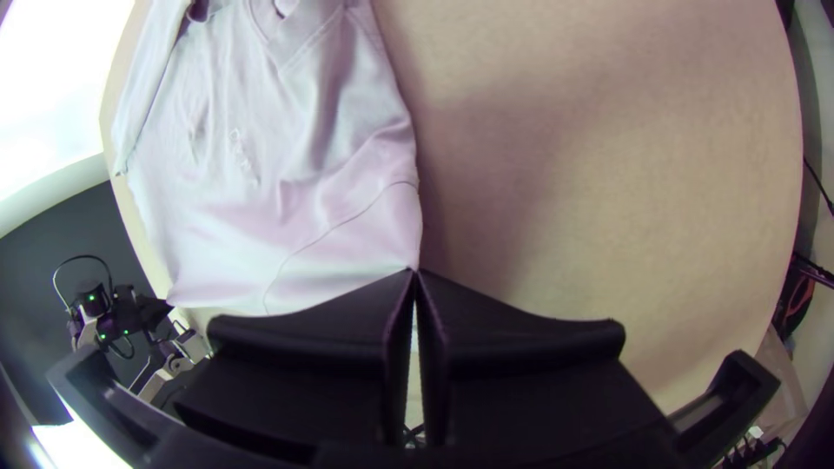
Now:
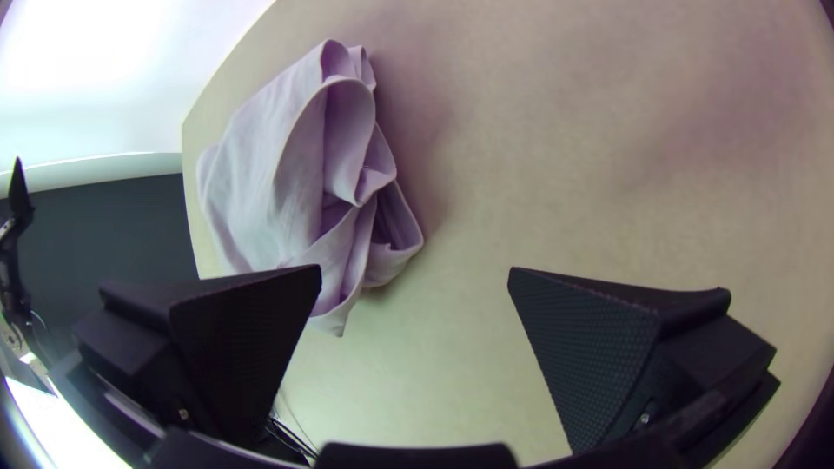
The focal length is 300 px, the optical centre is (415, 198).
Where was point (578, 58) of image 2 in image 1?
out of view
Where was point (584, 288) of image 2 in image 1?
on the gripper
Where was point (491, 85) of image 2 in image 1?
out of view
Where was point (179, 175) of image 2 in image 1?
[110, 179]
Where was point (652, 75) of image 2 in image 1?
out of view
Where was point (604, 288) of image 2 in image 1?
on the gripper
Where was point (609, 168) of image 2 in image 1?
out of view
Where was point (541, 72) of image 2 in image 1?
out of view
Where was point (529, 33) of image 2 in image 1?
out of view
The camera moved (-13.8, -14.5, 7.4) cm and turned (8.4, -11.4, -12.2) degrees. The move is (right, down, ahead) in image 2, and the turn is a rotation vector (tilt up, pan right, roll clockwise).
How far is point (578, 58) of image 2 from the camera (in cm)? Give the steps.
Same point in image 1: out of view, so can't triangulate
Depth by eye: about 12.3 cm
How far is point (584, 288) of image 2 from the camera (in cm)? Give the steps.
Same point in image 1: it moves with the camera, so can't triangulate
Depth by eye: about 6.1 cm
